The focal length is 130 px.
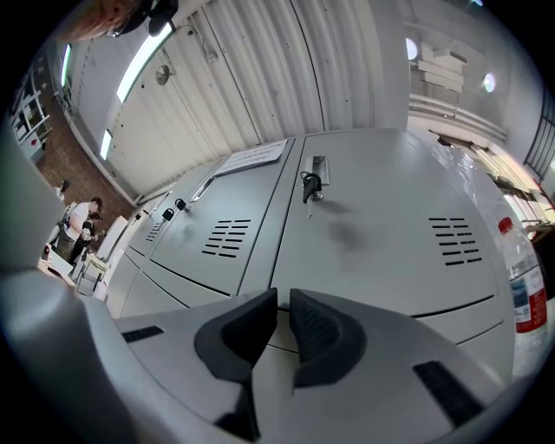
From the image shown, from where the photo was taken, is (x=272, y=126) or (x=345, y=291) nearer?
(x=345, y=291)

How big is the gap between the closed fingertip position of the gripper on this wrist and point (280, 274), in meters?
0.018

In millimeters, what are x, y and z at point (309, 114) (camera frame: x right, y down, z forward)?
(287, -1099, 1067)

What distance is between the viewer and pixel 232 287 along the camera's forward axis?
12.7 cm

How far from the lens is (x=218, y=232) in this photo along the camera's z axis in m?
0.189

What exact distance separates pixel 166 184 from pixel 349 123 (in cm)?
338.7

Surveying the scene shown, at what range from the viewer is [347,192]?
0.163 m

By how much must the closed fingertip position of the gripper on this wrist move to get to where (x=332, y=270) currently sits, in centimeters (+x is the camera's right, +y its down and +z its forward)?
(5.4, -1.1, 0.4)

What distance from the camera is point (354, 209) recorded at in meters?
0.143

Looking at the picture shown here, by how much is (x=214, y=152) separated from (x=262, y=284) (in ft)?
6.700

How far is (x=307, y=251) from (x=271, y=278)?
45 millimetres

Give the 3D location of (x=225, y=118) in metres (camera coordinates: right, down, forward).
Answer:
(-0.642, -1.234, 1.204)

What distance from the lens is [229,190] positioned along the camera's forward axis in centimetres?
26.3

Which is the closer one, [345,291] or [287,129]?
[345,291]

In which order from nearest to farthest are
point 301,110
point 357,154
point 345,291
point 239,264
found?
1. point 345,291
2. point 239,264
3. point 357,154
4. point 301,110

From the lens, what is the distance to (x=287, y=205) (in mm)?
181

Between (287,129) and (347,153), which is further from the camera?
(287,129)

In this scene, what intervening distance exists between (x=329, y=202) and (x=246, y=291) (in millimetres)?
142

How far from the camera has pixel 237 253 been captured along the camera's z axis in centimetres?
15.4

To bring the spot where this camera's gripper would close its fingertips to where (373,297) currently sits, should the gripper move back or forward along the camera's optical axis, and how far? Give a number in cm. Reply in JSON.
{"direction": "back", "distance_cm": 2.1}

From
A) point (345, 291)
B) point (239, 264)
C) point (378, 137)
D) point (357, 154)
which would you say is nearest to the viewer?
point (345, 291)

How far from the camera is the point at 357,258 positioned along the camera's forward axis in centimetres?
10.9

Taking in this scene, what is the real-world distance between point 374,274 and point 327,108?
4.951 ft

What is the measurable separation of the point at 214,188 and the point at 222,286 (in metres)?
0.248

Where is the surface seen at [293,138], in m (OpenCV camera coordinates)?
(0.041, -0.268, 0.362)

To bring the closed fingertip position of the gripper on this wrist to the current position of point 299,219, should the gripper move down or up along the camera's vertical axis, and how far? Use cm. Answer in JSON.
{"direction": "up", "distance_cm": 5.9}

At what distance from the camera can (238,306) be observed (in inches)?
2.95
